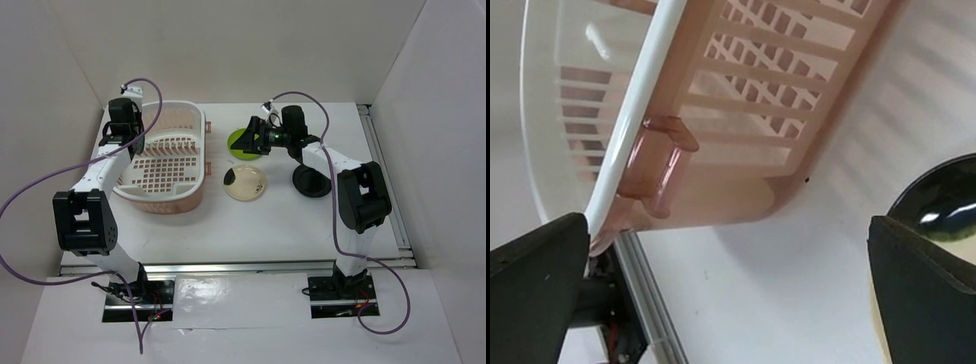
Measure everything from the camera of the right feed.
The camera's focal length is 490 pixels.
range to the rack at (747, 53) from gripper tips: 13 cm
